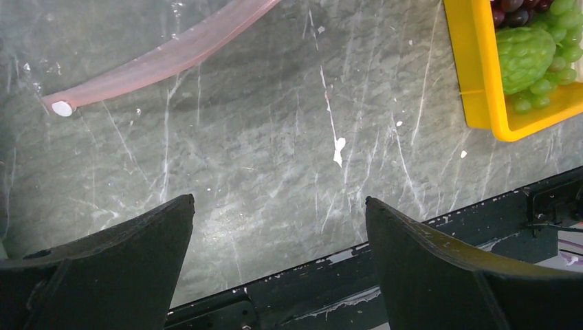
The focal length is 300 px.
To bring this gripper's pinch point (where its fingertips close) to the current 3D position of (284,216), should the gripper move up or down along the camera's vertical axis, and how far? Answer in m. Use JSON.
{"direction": "down", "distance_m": 0.040}

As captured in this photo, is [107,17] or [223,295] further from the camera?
[223,295]

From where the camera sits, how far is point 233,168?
1.040 feet

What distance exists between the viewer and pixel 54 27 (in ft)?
0.853

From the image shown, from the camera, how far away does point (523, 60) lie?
0.312 metres

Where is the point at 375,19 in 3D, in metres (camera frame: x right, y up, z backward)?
(0.096, 0.166, -0.332)

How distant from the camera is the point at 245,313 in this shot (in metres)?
0.338

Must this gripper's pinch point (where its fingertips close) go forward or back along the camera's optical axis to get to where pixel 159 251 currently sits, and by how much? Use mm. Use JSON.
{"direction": "back", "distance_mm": 38}

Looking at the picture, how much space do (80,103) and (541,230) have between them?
1.987ft

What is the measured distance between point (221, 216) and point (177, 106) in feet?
0.406

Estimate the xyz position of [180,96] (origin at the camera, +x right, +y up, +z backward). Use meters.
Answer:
(-0.110, 0.070, -0.294)

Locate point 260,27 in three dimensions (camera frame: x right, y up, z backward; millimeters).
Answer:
(-31, 143, -303)

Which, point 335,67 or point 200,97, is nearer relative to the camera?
point 200,97

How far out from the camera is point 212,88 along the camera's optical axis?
0.984ft

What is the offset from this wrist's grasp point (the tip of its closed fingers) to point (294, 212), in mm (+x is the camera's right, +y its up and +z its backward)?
(11, -34, -192)

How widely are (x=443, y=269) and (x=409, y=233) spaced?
2.3 centimetres

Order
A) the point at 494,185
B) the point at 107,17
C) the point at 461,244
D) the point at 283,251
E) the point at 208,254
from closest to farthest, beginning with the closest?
the point at 461,244 → the point at 107,17 → the point at 208,254 → the point at 283,251 → the point at 494,185

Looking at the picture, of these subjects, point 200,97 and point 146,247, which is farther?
point 200,97

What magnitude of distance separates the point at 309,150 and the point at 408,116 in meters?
0.132

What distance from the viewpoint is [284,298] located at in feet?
1.157

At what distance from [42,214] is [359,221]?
0.333 m

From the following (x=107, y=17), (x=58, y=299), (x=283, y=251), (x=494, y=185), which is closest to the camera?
(x=58, y=299)

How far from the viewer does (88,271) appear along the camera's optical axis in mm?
72

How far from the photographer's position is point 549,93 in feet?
1.186

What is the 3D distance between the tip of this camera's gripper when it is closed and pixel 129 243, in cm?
7.3

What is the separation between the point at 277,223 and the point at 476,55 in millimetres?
293

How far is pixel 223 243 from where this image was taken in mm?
327
